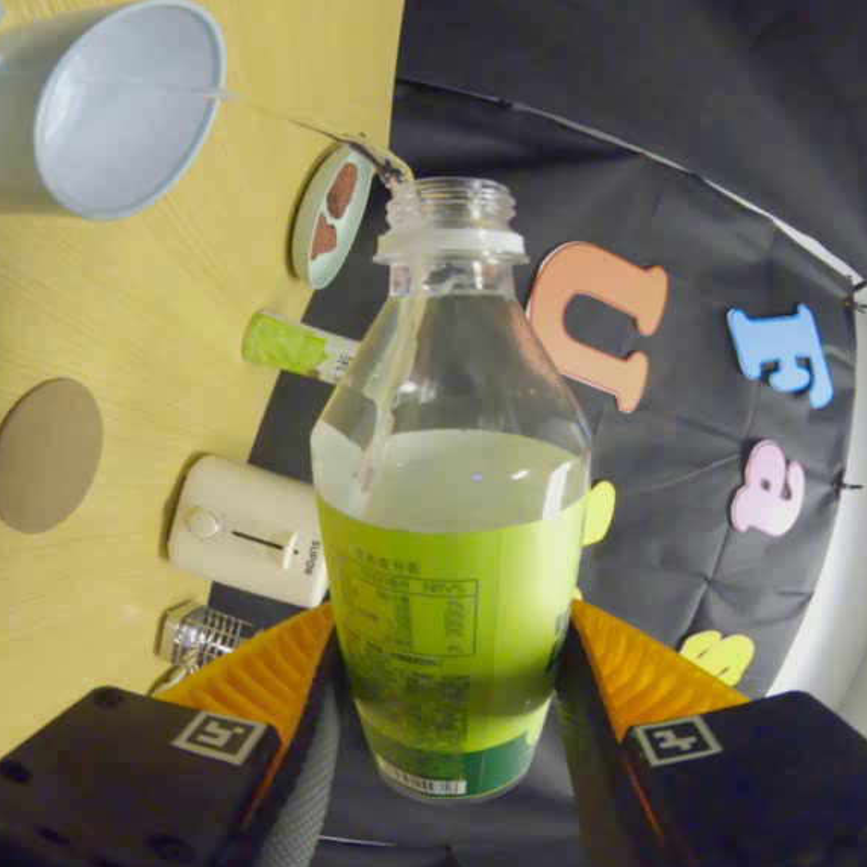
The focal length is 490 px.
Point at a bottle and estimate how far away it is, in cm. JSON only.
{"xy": [449, 438], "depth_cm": 9.2}
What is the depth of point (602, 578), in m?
0.844
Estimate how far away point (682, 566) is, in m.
0.884
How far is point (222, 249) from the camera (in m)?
0.443
